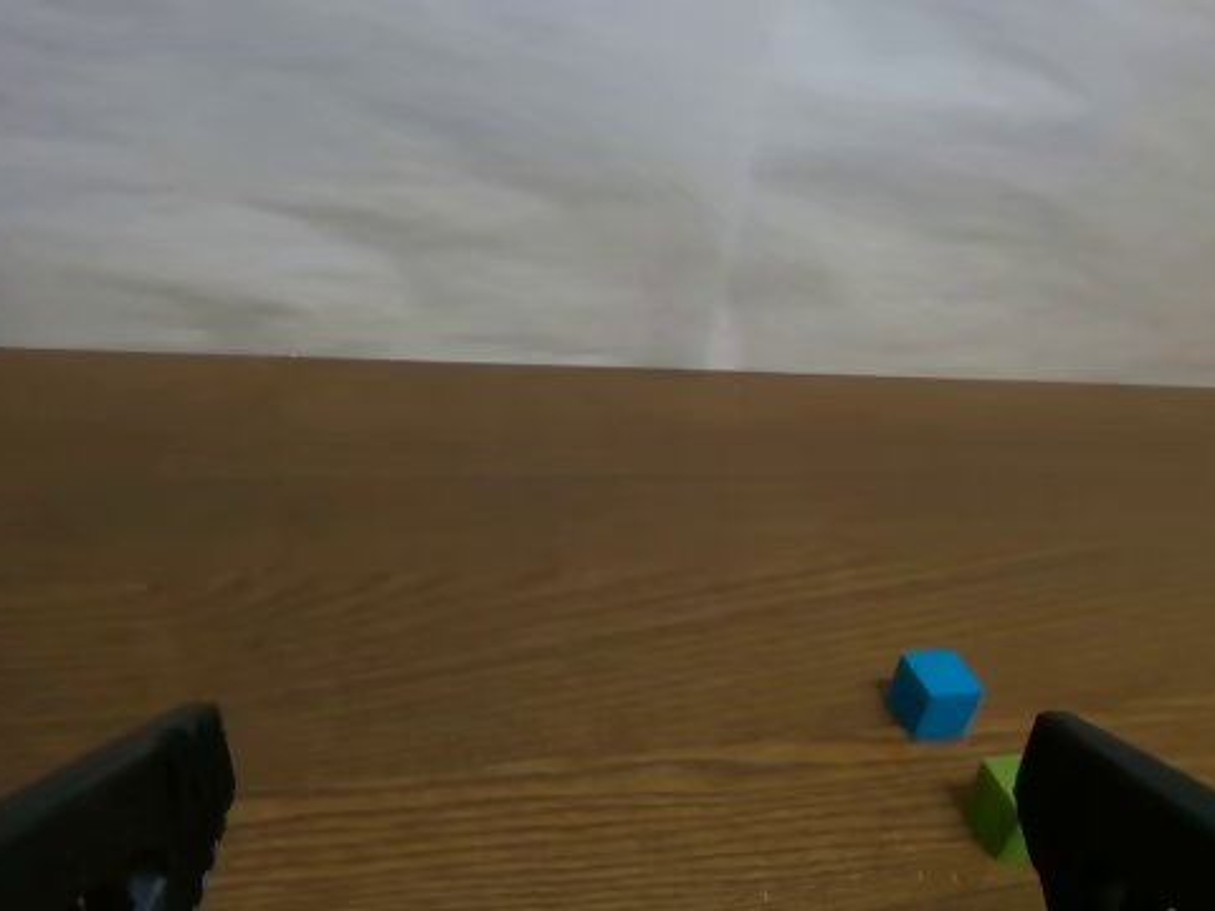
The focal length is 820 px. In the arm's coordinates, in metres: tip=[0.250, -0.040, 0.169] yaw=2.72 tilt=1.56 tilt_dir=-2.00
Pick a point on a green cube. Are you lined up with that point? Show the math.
Green cube: pixel (990, 805)
Where the gripper would land if lowered straight down: below the picture
Offset right in the picture ≈ 0.157 m
Offset up in the picture ≈ 0.154 m
Picture right, in the arm's axes = (cos(yaw), sin(yaw)) = (cos(2.72), sin(2.72)) = (-0.912, 0.409)
Picture up, in the arm's axes = (-sin(yaw), cos(yaw)) = (-0.409, -0.912)
Move = offset right * picture right + offset up * picture up = 0.157 * (-0.912, 0.409) + 0.154 * (-0.409, -0.912) = (-0.206, -0.076) m
Target = tip + move = (0.250, -0.040) + (-0.206, -0.076) = (0.044, -0.116) m
Length of the move = sqrt((-0.206)^2 + (-0.076)^2) = 0.220 m
Lined up (within 0.02 m)? 0.220 >= 0.02, so no
